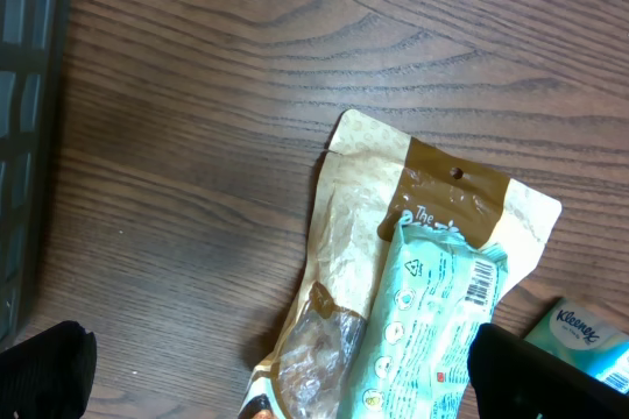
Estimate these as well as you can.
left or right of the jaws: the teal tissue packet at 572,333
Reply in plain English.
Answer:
The teal tissue packet at 572,333? right.
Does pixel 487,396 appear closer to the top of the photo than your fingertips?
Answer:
No.
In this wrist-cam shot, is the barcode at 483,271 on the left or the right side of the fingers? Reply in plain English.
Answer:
It's right for the barcode at 483,271.
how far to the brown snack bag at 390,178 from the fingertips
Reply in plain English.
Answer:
5.8in in a straight line.
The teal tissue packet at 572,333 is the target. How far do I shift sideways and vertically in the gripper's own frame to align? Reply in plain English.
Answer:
Go 7.4in right and 3.9in down.
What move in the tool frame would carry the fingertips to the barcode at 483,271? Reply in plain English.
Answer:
The gripper should go 4.8in right, 2.1in down and 4.2in forward.
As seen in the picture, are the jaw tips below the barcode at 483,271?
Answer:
Yes.
